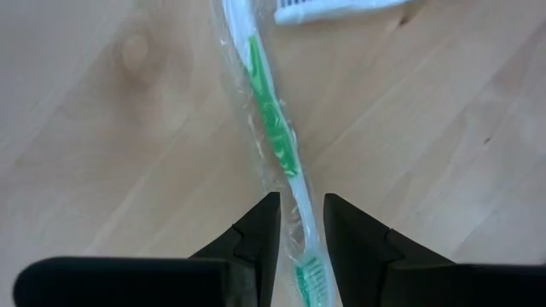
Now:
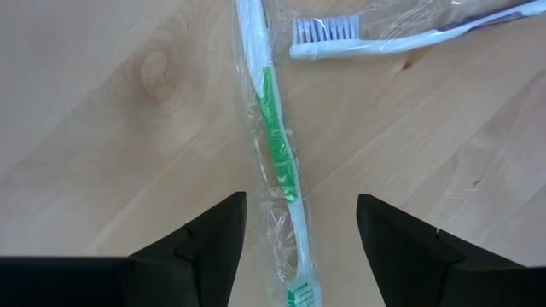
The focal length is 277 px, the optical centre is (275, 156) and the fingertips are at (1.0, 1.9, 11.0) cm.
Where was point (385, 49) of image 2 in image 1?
[377, 4]
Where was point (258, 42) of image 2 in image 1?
[240, 9]
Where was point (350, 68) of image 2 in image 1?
[341, 29]
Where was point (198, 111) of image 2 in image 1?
[187, 92]
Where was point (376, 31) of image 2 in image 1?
out of view
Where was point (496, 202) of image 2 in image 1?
[510, 159]
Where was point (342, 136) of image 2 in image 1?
[340, 102]
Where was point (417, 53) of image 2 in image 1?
[413, 6]
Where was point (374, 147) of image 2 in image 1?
[375, 111]
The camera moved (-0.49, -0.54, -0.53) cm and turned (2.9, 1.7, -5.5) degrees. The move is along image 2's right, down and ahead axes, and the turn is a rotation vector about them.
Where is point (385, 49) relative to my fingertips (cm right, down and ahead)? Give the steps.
Same point in image 1: (377, 4)
Lens distortion: small
With the camera's turn undone = (377, 4) rotated by (-2.9, -1.7, 5.5) degrees = (378, 33)
Disparity in y = 33 - 49 = -16 px
Pixels from centre = 33 - 156 = -123 px
Depth = (focal length * move down - pixels from centre * move ahead) / disparity = (277 * (-0.54) - (-123) * (-0.53)) / (-16) = (-149.58 - 65.19) / (-16) = -214.77 / (-16) = 13.4 cm
Right of the camera = (x - centre x) * depth / focal length = (385 - 275) * 13.4 / 277 = 5.3 cm
Down from the camera = (y - centre y) * depth / focal length = (49 - 156) * 13.4 / 277 = -5.2 cm
Offset = (right, down, depth) - fingertips = (5.3, -5.2, 13.4) - (1.0, 1.9, 11.0) = (4.3, -7.1, 2.4) cm
Would the fingertips close on that exact spot? no
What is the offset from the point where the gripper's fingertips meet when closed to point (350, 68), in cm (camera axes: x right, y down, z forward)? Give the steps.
Same point in image 1: (341, 29)
Lens distortion: small, but the parallax is too slight for a reliable depth
Depth by eye ≈ 13.5 cm
Right of the camera = (x - centre x) * depth / focal length = (350 - 275) * 13.5 / 277 = 3.7 cm
Down from the camera = (y - centre y) * depth / focal length = (68 - 156) * 13.5 / 277 = -4.3 cm
Offset = (right, down, depth) - fingertips = (3.7, -4.3, 13.5) - (1.0, 1.9, 11.0) = (2.7, -6.2, 2.5) cm
Would the fingertips close on that exact spot? no
